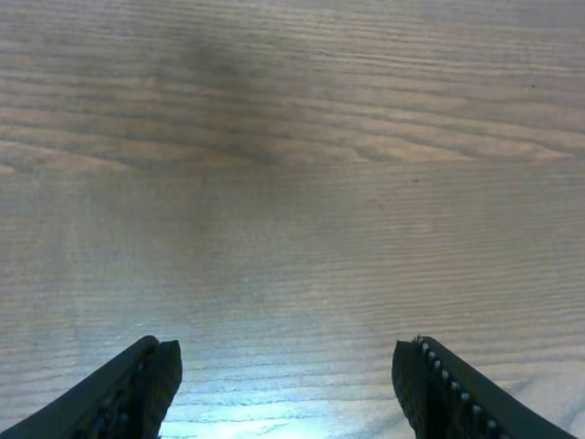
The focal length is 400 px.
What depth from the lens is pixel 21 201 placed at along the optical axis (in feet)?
0.84

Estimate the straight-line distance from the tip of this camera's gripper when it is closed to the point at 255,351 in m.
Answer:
0.19

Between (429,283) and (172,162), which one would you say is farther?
(429,283)

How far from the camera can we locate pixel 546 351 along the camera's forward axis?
1.035ft

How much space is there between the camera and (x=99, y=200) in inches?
10.49

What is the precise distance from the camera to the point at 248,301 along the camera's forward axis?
0.28 meters

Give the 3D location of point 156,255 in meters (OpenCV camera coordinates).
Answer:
(-0.093, 0.024, 0.268)

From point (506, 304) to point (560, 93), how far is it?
0.672 ft

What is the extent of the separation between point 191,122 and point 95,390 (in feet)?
0.81

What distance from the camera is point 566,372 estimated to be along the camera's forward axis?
0.32m

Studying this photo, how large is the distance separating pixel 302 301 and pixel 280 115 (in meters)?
0.14

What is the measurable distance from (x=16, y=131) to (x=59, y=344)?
0.14m

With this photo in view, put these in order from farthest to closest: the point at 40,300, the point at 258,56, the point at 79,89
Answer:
the point at 258,56 → the point at 79,89 → the point at 40,300

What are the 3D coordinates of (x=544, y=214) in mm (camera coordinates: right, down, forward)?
(215, -5, 338)

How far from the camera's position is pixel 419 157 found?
0.32 meters

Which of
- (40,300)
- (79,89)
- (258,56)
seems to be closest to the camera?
(40,300)

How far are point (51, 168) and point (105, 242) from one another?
0.06m

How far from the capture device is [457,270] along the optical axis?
31.2cm

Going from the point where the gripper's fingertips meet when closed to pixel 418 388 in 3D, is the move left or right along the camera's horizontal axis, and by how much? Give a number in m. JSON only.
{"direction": "right", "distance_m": 0.031}

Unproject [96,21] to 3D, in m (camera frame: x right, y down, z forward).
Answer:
(-0.144, -0.146, 0.288)

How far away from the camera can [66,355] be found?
0.25 metres

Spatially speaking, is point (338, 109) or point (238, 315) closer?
point (238, 315)

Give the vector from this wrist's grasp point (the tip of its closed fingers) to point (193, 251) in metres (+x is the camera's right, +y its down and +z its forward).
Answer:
(-0.067, -0.012, 0.178)

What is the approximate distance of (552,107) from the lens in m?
0.36

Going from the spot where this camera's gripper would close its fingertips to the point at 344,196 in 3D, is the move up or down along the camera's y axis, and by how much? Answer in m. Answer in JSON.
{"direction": "up", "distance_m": 0.051}

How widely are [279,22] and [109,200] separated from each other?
19.2cm

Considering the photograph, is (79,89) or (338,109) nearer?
(79,89)
